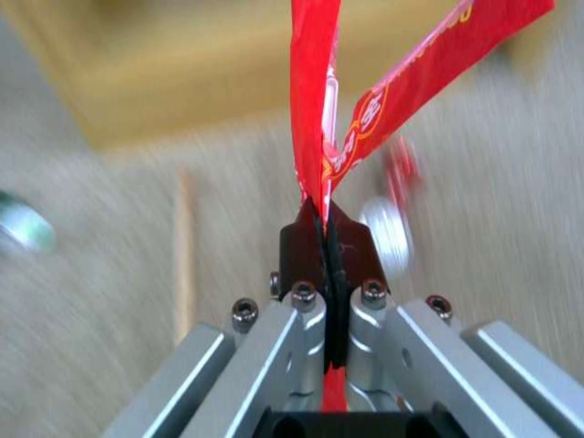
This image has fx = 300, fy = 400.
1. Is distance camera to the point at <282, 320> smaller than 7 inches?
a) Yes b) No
a)
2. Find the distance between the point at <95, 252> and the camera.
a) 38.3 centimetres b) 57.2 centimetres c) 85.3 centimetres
a)
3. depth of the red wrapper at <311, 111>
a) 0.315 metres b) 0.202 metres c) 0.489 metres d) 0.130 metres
d)
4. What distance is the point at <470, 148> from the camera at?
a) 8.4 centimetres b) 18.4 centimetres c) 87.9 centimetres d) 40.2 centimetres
d)
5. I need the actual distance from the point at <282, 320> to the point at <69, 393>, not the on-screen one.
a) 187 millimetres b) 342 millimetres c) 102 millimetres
b)
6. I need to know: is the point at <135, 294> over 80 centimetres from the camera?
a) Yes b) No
b)
